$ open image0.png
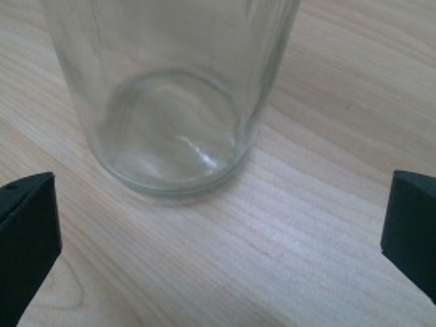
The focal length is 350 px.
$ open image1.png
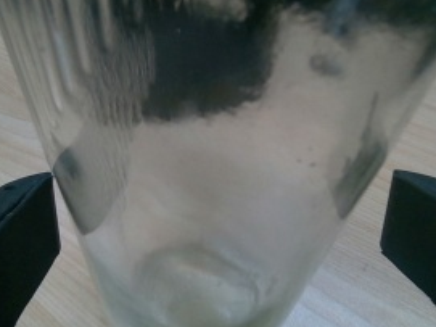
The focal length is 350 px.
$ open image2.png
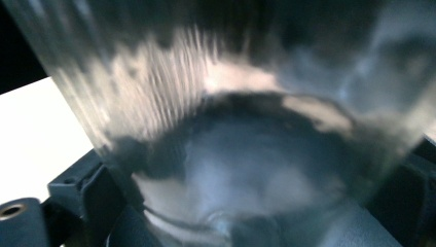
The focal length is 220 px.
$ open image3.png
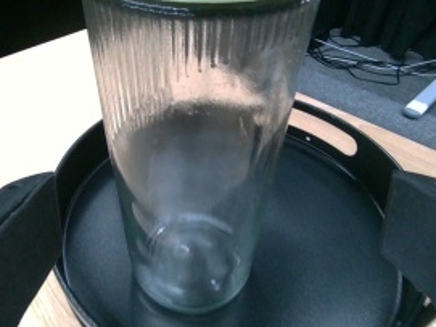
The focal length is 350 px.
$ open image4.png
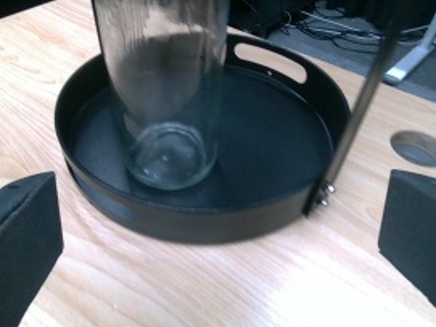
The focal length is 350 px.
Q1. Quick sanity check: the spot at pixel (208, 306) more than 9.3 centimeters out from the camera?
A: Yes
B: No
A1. A

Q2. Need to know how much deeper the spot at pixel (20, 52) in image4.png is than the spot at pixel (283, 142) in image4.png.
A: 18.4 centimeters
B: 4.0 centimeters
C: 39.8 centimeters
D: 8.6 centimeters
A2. D

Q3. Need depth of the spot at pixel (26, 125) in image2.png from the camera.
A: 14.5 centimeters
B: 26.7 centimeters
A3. B

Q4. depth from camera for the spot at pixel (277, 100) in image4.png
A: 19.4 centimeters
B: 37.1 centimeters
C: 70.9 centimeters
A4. B

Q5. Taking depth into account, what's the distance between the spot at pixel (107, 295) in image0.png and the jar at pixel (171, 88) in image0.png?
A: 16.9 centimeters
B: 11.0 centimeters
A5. B

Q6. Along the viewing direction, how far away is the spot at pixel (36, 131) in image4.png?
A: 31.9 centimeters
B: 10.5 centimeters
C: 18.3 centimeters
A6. A

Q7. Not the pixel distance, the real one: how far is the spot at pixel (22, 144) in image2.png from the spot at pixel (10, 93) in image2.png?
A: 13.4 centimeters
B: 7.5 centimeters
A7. A

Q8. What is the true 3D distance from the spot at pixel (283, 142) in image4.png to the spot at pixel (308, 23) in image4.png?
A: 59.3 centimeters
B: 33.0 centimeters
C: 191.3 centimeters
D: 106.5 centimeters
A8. C

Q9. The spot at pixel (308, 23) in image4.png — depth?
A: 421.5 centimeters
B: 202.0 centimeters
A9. B

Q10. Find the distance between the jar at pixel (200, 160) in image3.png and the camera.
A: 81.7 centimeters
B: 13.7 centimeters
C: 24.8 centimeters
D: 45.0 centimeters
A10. B

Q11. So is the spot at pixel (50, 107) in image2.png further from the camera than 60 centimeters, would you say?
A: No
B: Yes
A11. A

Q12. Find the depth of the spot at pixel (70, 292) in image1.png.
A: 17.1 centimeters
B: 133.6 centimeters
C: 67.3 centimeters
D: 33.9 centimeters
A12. A

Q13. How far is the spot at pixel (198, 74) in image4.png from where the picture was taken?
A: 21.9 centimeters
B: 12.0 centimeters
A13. A

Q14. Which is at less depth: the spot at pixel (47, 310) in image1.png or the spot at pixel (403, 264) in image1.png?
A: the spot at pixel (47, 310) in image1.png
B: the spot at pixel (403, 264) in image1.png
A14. B

